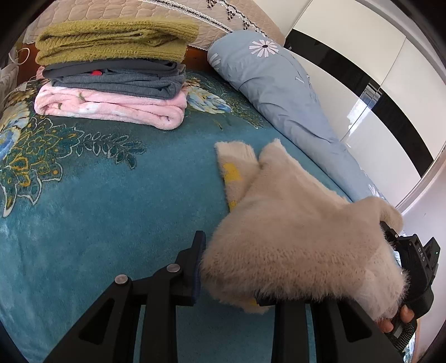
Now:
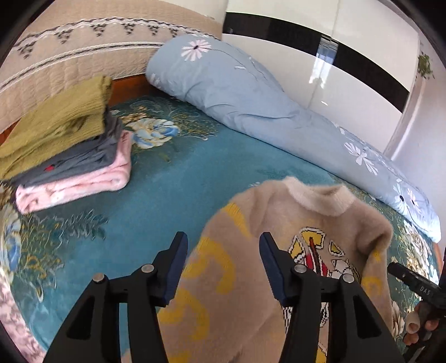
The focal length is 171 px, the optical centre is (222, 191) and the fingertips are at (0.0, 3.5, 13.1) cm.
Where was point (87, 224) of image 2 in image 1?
[115, 146]
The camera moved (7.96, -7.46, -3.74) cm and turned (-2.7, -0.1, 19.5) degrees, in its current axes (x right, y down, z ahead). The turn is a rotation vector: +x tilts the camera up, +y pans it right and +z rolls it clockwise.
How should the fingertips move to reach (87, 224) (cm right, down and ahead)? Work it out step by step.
In image 1: (115, 146)
Lens distortion: too large to triangulate
Depth by eye: about 22.7 cm
Right of the camera: about -23.6 cm
Down from the camera: about 5.7 cm
Offset = (right, down, depth) - fingertips = (-23.6, 5.7, 22.7) - (0.0, 3.5, 13.1) = (-23.6, 2.2, 9.6) cm
Between the fingers? no
